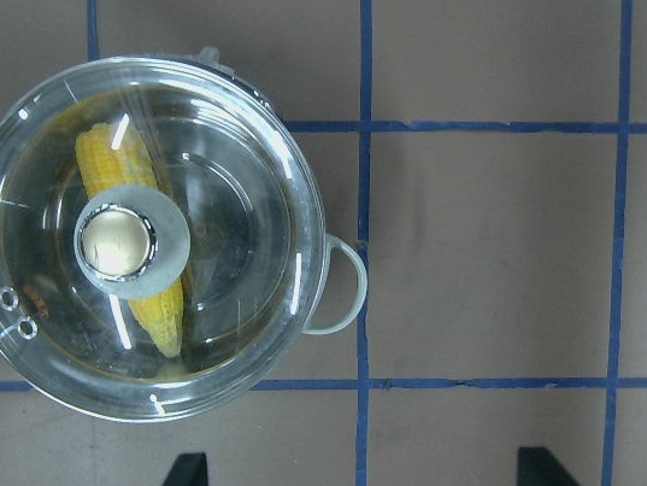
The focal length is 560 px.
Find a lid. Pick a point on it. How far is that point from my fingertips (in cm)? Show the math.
Where the fingertips would meet: pixel (359, 466), depth ≈ 16.0 cm
Lid: pixel (142, 227), depth ≈ 31.3 cm
Ahead = object depth - fingertip depth = 31.3 - 16.0 = 15.3 cm
Right of the fingertips ≈ -11.0 cm
Down from the fingertips ≈ -7.8 cm
Distance = sqrt(ahead^2 + right^2 + down^2) = sqrt(15.3^2 + (-11.0)^2 + (-7.8)^2) = 20.4 cm
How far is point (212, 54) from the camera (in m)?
0.404
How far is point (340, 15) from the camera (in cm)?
49.6
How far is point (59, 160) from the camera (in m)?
0.417
